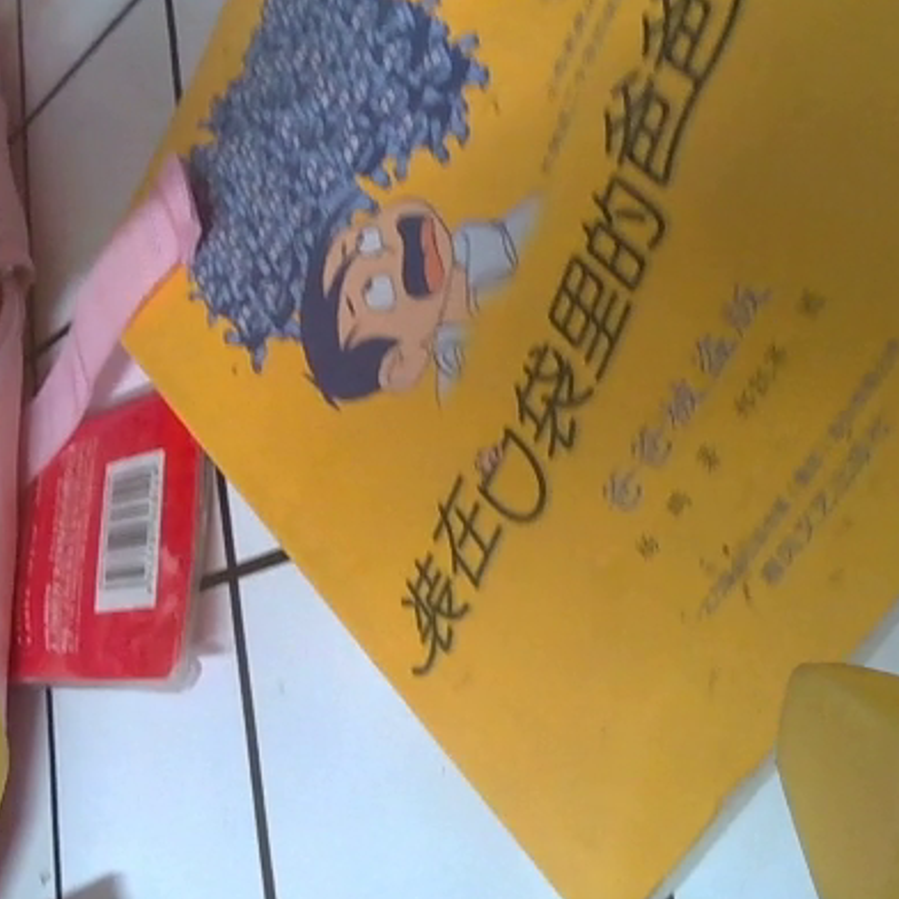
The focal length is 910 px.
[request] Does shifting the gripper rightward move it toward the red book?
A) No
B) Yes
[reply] A
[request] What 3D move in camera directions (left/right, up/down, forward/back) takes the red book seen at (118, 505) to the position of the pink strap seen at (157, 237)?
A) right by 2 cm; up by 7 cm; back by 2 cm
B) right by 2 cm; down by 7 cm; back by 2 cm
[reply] A
